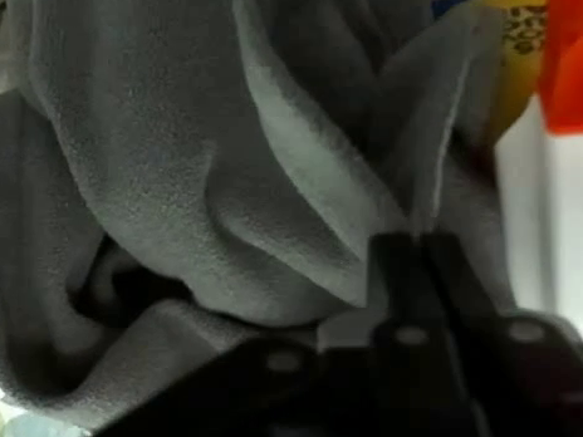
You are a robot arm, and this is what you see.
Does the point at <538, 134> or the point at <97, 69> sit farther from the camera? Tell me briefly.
The point at <97, 69>, it's more distant.
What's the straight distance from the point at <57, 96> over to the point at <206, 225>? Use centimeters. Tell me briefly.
Approximately 4.7 cm.
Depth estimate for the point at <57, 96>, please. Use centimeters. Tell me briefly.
It's 21.5 cm away.
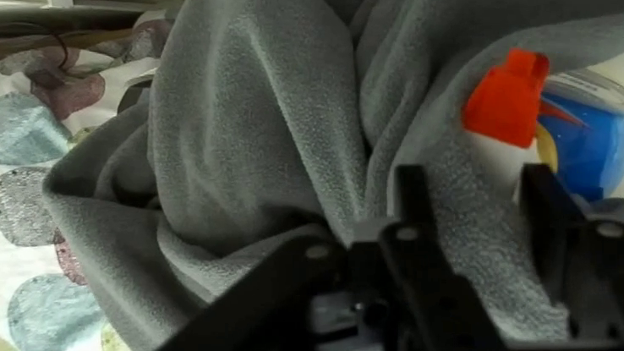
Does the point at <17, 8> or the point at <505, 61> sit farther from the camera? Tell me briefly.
The point at <17, 8>, it's more distant.
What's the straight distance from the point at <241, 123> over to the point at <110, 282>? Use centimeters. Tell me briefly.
Approximately 11.5 cm.
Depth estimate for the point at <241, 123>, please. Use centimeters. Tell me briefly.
It's 23.8 cm away.
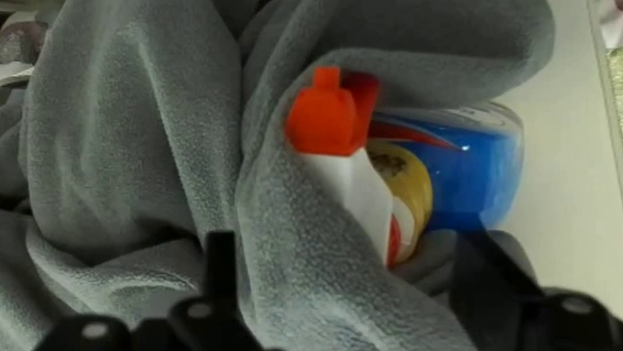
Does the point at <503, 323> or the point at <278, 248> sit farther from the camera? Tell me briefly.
The point at <278, 248>, it's more distant.
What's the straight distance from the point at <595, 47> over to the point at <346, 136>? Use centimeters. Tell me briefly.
Approximately 27.4 cm.
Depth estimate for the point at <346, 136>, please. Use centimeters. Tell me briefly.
It's 19.0 cm away.
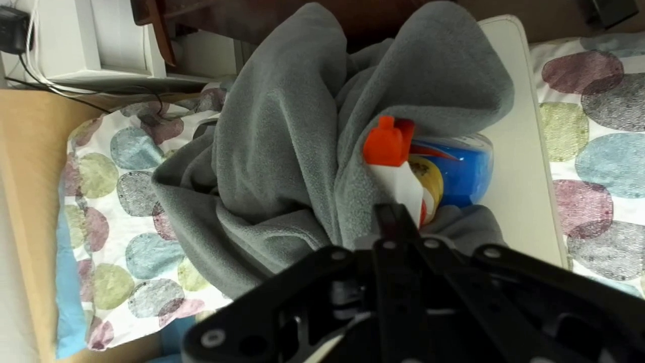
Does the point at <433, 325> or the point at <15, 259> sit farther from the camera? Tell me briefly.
The point at <15, 259>, it's more distant.
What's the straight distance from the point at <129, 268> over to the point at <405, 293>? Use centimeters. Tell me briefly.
Approximately 103.1 cm.
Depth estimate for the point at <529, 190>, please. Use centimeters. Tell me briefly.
It's 39.6 cm away.
